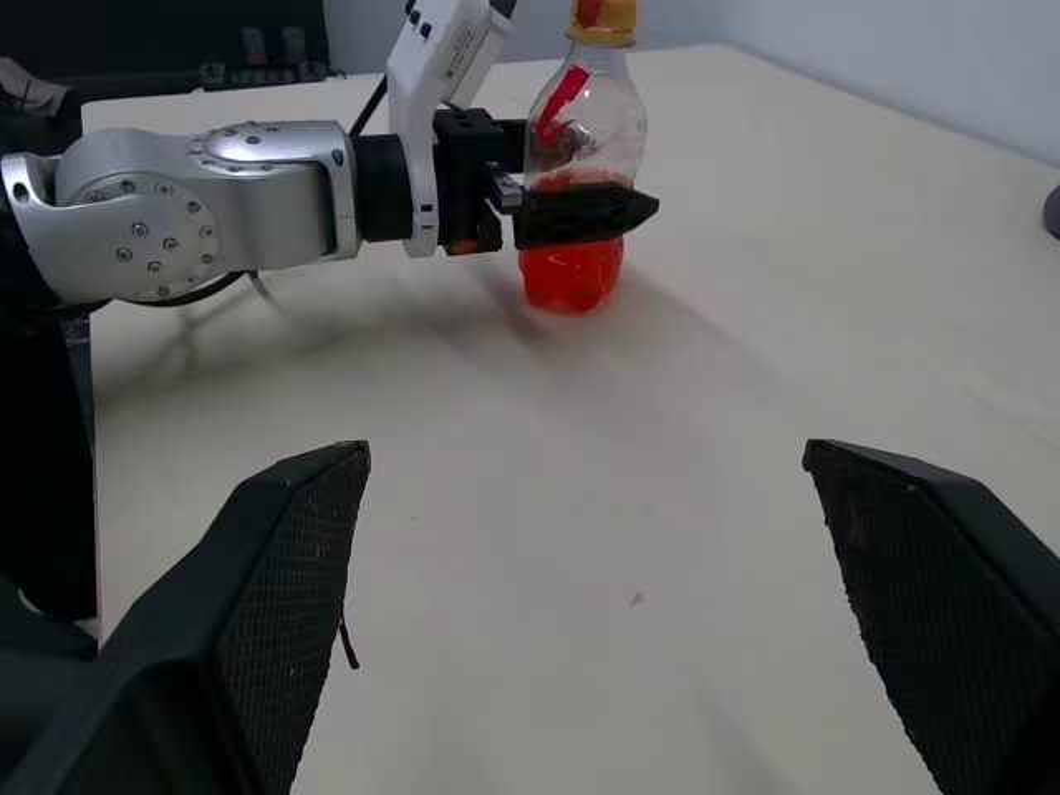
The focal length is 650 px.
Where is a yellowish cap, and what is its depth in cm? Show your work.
Location: (605, 24)
Edges: (570, 24), (636, 24)
Apparent size = 636 − 570 = 66 px
Actual size ≈ 2.9 cm
Depth = focal length × actual size ÷ apparent size = 650 × 2.9 ÷ 66 = 28.6 cm
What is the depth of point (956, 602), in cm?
6.9
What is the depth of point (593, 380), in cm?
32.5
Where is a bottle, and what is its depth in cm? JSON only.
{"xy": [587, 125], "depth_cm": 29.6}
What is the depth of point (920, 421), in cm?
31.0
